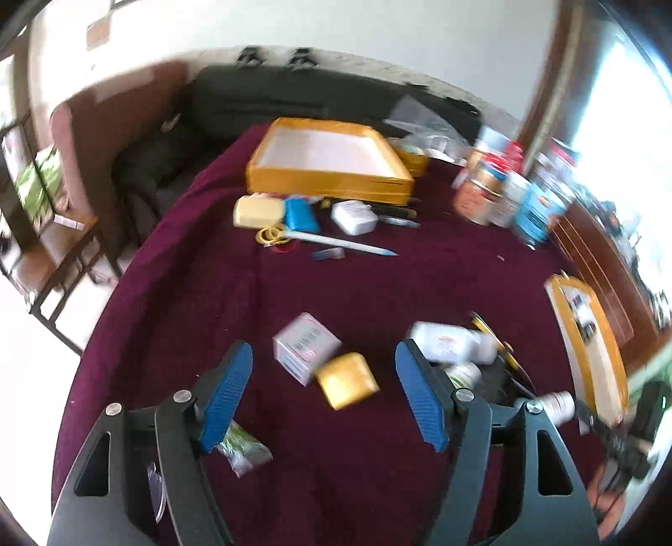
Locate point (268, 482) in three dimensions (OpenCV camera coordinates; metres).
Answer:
(-0.041, 0.154, 0.145)

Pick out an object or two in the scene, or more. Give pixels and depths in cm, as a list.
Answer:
- yellow block [347,380]: 17.9 cm
- white bottle [452,342]: 20.4 cm
- small pink-and-white box [305,347]: 18.0 cm

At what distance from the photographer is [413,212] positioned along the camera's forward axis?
38.7 centimetres

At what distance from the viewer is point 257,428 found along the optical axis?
174mm

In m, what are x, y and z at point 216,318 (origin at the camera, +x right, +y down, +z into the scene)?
(-0.102, 0.040, 0.231)

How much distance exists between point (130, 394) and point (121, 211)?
49.64 inches

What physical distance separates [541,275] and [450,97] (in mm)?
1492

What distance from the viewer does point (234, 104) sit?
3.706ft

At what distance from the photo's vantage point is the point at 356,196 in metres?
0.349

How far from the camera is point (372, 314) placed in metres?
0.266

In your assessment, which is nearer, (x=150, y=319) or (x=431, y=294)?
(x=150, y=319)

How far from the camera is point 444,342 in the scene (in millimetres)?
205

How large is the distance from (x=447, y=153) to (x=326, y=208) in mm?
1082

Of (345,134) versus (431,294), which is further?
(345,134)

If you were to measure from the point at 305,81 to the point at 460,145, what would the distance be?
880 millimetres

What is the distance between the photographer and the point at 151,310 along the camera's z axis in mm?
216

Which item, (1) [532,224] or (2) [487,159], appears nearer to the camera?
(2) [487,159]

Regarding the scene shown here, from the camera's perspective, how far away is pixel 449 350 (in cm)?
20.4
